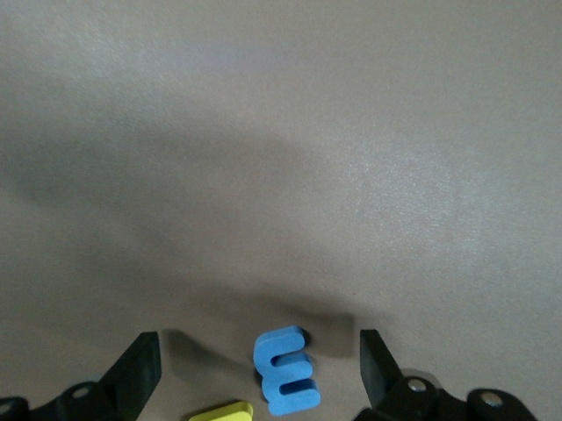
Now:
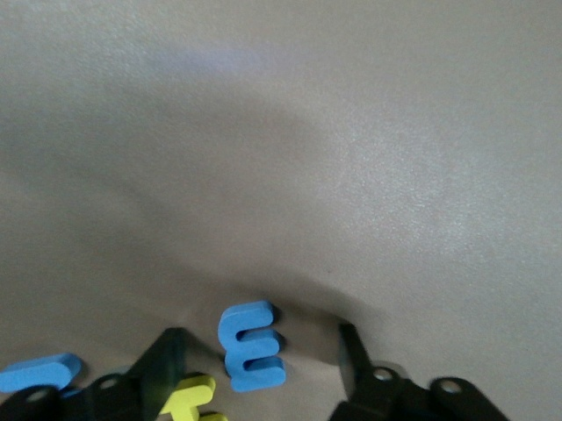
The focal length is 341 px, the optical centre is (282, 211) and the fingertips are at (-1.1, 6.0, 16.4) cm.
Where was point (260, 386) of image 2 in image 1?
[296, 408]
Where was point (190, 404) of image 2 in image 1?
out of view
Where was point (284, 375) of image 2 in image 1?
[319, 397]
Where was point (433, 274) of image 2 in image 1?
[453, 289]
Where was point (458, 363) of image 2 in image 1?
[486, 373]
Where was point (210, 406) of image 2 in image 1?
out of view
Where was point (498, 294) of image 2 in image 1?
[518, 304]
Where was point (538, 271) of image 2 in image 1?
[554, 279]
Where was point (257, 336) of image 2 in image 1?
[291, 361]
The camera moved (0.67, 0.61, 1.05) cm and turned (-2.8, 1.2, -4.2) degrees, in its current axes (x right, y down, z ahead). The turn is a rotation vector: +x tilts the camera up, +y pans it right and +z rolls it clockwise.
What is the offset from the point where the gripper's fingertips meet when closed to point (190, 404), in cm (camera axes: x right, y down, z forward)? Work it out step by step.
In image 1: out of view, so can't triangulate
Depth ≈ 14.5 cm
Right of the camera = (x - centre x) × depth / focal length = (190 - 282) × 14.5 / 341 = -3.9 cm
Down from the camera = (y - centre y) × depth / focal length = (404 - 211) × 14.5 / 341 = 8.2 cm
Offset = (right, down, depth) - fingertips = (-3.9, 8.2, 14.5) - (-1.1, 6.0, 16.4) = (-2.8, 2.2, -1.9) cm
Between the fingers? no
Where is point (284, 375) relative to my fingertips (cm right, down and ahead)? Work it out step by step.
In image 1: (319, 397)
Lens distortion: small
Corrected for the turn = (319, 397) rotated by (2.8, -1.2, 4.2) degrees = (298, 378)
Parallax in x = 298 - 284 = 14 px
Pixels from centre = 298 - 282 = 16 px
Depth = (focal length × move right - pixels from centre × move ahead) / parallax = (341 × 0.67 - 16 × 1.05) / 14 = (228.47 - 16.8) / 14 = 211.67 / 14 = 15.1 cm
Right of the camera = (x - centre x) × depth / focal length = (284 - 282) × 15.1 / 341 = 0.1 cm
Down from the camera = (y - centre y) × depth / focal length = (375 - 211) × 15.1 / 341 = 7.3 cm
Offset = (right, down, depth) - fingertips = (0.1, 7.3, 15.1) - (-1.1, 6.0, 16.4) = (1.2, 1.3, -1.3) cm
Between the fingers? maybe
